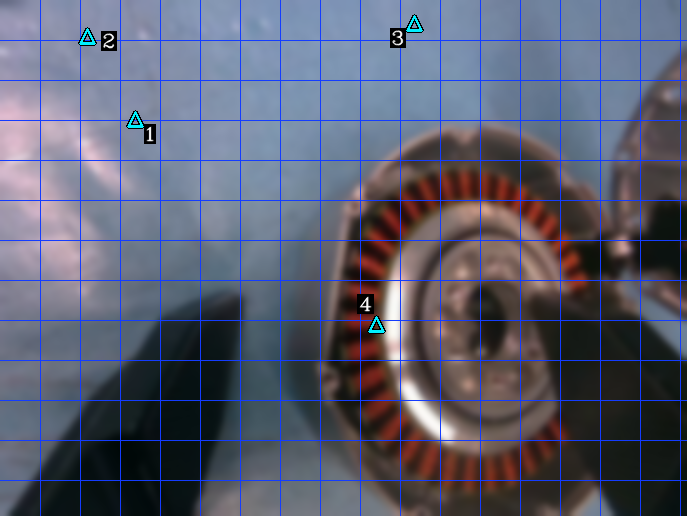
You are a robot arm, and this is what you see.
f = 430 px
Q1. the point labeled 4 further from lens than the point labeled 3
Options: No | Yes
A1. No

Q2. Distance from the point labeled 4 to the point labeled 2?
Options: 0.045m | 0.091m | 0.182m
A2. 0.091m

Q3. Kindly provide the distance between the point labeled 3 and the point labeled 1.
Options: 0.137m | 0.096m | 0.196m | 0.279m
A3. 0.096m

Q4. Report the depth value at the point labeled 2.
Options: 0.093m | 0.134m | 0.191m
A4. 0.093m

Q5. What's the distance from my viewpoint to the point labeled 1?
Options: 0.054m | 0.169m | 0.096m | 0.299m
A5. 0.096m

